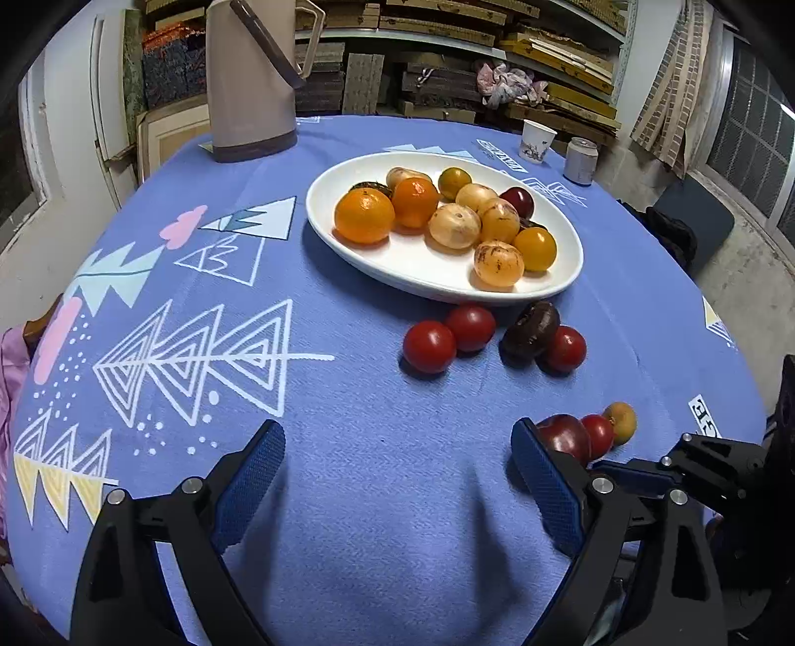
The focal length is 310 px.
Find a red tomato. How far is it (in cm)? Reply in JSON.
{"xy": [473, 324], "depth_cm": 17.8}
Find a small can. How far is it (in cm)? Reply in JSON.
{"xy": [581, 153], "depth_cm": 43.1}
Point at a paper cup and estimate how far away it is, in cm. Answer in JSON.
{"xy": [536, 137], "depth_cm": 46.7}
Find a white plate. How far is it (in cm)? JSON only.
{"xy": [404, 263], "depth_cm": 23.3}
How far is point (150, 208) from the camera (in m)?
0.279
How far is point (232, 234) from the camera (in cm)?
25.2
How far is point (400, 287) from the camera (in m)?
0.195
